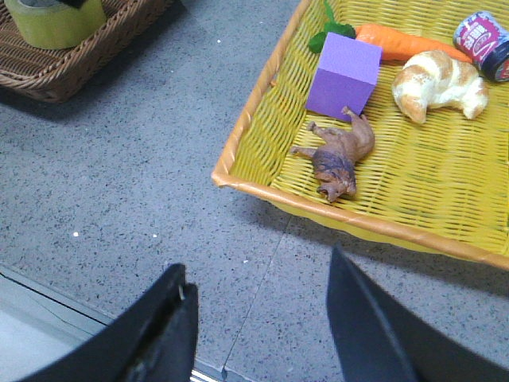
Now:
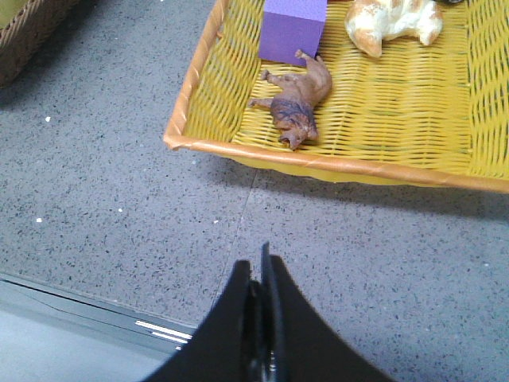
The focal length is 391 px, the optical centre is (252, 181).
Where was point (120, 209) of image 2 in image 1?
[155, 235]
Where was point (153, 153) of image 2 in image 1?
[192, 184]
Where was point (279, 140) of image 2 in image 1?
[317, 190]
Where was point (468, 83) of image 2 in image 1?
[507, 161]
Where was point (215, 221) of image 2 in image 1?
[245, 261]
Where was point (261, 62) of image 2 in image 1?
[306, 112]
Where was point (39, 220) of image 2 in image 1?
[76, 234]
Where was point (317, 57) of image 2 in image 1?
[362, 116]
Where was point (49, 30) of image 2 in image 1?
[111, 55]
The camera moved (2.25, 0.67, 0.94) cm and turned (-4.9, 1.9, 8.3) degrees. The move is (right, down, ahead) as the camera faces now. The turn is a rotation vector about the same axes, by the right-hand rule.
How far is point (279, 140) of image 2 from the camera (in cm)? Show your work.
Same point in image 1: (317, 190)
Lens distortion: small
Corrected for the turn = (317, 190) rotated by (4.9, -1.9, -8.3) degrees = (302, 148)
Disparity in x = 302 - 279 = 23 px
Pixels from centre = 302 - 252 = 50 px
Depth = (focal length · move right - pixels from centre · move ahead) / disparity = (391 · 2.25 - 50 · 0.94) / 23 = (879.75 - 47) / 23 = 832.75 / 23 = 36.2 cm
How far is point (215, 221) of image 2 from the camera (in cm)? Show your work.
Same point in image 1: (245, 261)
Lens distortion: small
Corrected for the turn = (245, 261) rotated by (4.9, -1.9, -8.3) degrees = (241, 228)
Disparity in x = 241 - 215 = 26 px
Pixels from centre = 241 - 252 = -11 px
Depth = (focal length · move right - pixels from centre · move ahead) / disparity = (391 · 2.25 - (-11) · 0.94) / 26 = (879.75 - (-10.34)) / 26 = 890.09 / 26 = 34.2 cm
